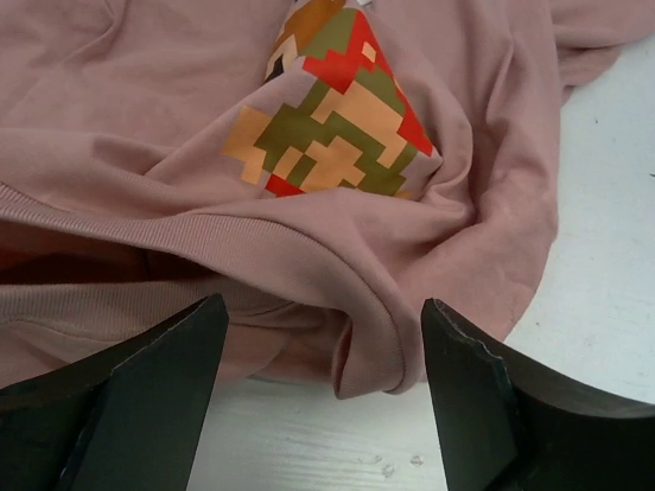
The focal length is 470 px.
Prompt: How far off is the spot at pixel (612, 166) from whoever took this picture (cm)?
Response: About 29.0cm from the camera.

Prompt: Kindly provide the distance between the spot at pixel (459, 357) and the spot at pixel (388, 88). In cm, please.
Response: My estimate is 12.7cm.

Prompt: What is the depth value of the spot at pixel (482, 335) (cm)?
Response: Around 11.0cm.

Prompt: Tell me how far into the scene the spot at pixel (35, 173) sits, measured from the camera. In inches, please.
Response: The depth is 5.5in.

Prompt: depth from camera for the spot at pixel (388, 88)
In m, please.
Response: Estimated at 0.194m.

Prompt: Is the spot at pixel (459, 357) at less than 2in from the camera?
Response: no

